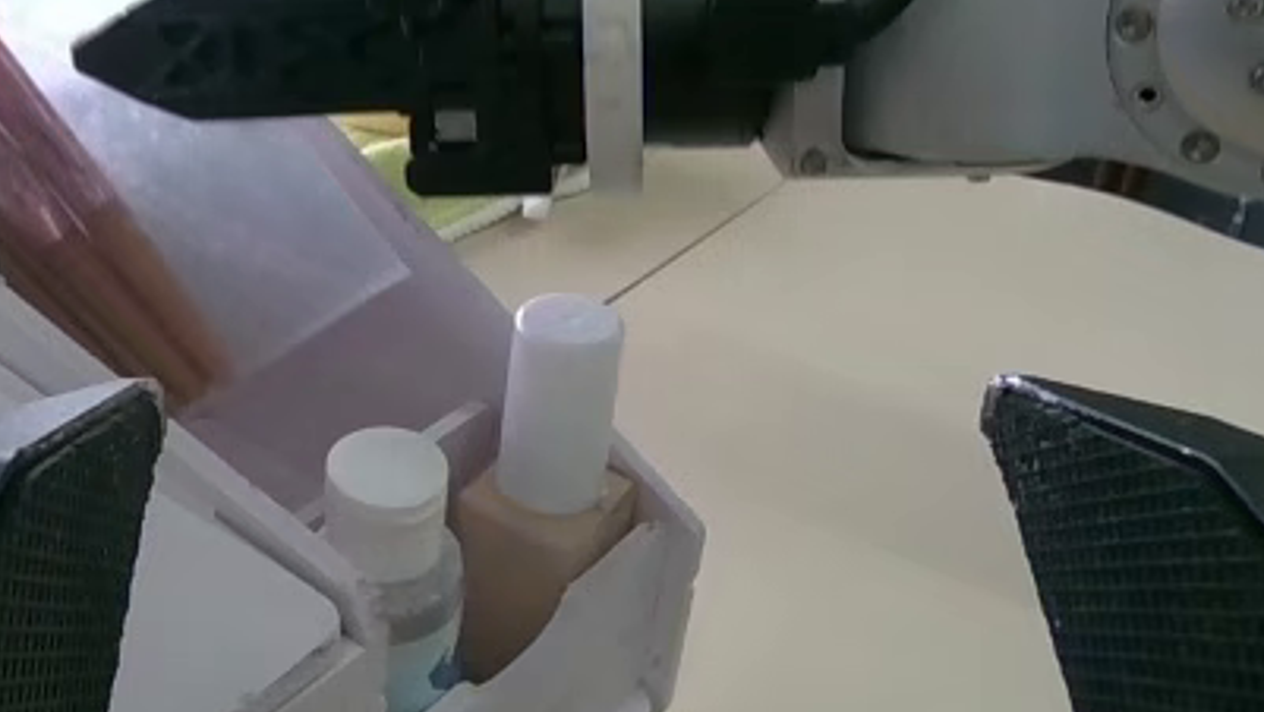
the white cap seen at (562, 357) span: 4.7 cm
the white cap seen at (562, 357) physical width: 2.3 cm
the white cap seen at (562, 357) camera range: 26.2 cm
